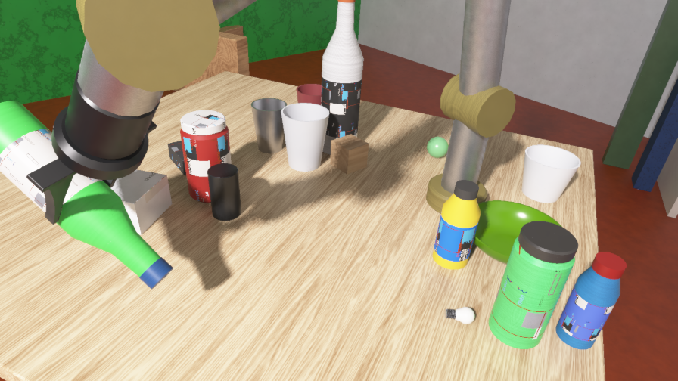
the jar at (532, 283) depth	47 cm
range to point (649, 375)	154 cm
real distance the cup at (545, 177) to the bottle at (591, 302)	32 cm
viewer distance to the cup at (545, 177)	76 cm
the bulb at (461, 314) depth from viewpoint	54 cm
